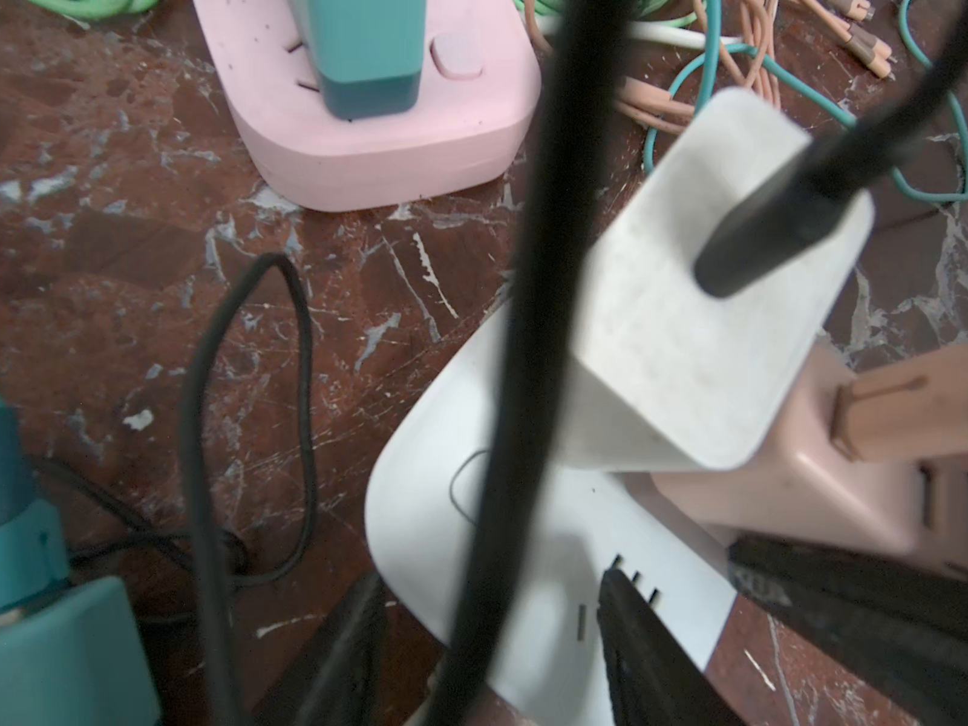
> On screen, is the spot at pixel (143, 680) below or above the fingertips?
Below
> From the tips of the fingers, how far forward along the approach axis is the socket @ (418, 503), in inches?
0.4in
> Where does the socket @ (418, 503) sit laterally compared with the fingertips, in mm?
Left 17mm
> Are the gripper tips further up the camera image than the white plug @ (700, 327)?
No
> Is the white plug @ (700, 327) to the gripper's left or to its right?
Right
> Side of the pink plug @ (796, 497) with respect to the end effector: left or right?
Right
